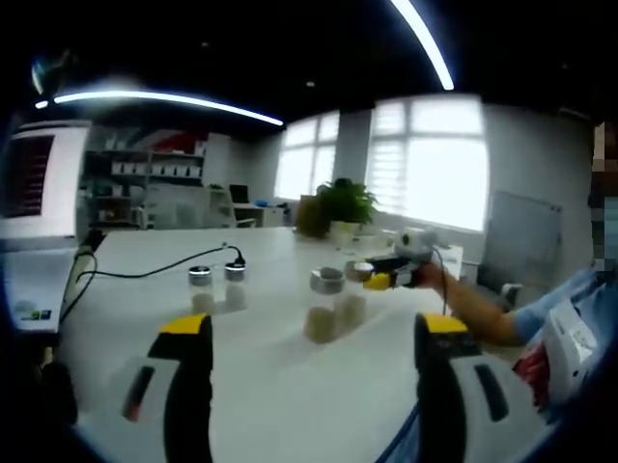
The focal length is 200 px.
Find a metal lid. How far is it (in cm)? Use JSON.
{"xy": [326, 280], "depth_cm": 28.9}
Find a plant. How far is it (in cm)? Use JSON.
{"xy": [346, 202], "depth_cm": 107.3}
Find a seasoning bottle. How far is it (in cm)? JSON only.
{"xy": [235, 270], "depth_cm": 35.7}
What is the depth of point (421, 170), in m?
2.236
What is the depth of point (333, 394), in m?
0.191
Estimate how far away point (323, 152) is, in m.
3.503
